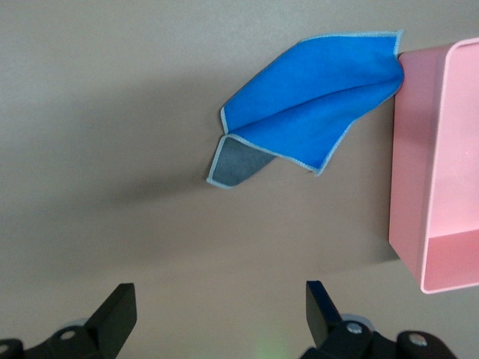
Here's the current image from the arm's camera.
- What left/right and up/down correction puts the pink tray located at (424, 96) dead ahead of the jaws?
(A) left 0.217 meters / up 0.134 meters (B) left 0.217 meters / down 0.134 meters (C) right 0.217 meters / up 0.134 meters (D) right 0.217 meters / down 0.134 meters
- (C) right 0.217 meters / up 0.134 meters
- What left-right shift would put the TCP in line with the blue cloth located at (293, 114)?
(A) left 0.081 meters (B) right 0.081 meters
- (B) right 0.081 meters
- How far does the camera sit from the pink tray?
(A) 0.200 meters (B) 0.320 meters
- (B) 0.320 meters
- To line the tool tip up with the blue cloth, do you move up or down in the image?
(A) up (B) down
- (A) up
- What is the remaining forward travel for the fingers to reach the blue cloth?
(A) 0.384 meters (B) 0.225 meters
- (B) 0.225 meters
